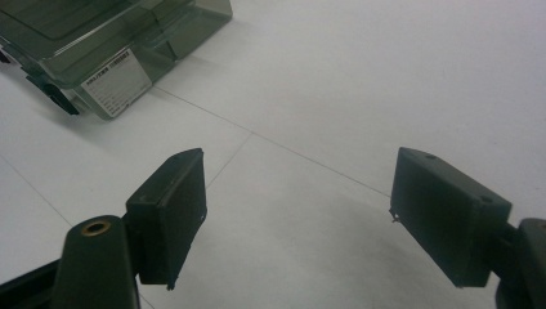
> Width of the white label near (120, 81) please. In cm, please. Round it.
3 centimetres.
